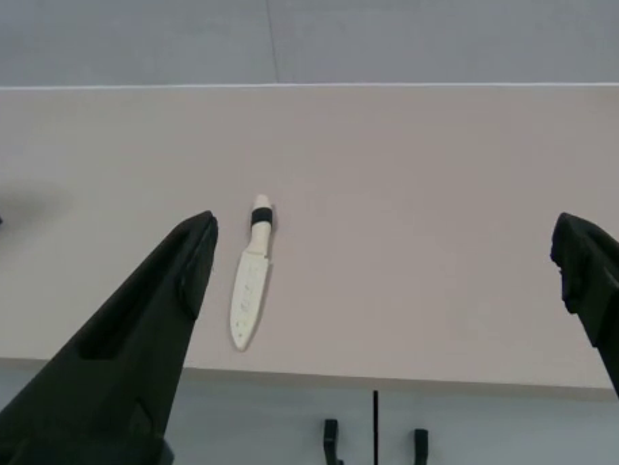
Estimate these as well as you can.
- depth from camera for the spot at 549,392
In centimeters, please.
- 29.4cm.
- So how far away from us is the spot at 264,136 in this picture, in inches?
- 22.2in.
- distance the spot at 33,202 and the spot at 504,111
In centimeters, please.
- 56.9cm.
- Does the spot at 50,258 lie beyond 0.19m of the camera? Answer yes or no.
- Yes.
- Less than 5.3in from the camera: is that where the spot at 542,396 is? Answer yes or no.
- No.
